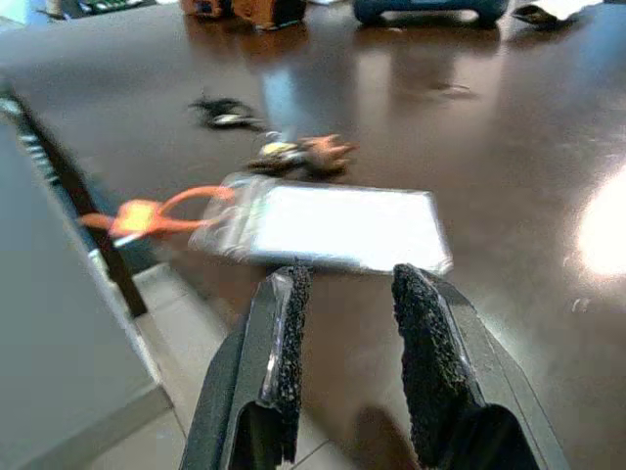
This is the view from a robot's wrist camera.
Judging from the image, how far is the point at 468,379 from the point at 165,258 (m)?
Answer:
0.149 m
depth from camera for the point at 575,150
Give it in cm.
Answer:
23.2 cm
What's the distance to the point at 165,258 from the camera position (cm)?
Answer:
18.3 cm
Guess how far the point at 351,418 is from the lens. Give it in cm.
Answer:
11.6 cm
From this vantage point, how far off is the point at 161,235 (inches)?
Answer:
7.7 in
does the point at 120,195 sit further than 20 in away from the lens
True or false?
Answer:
false
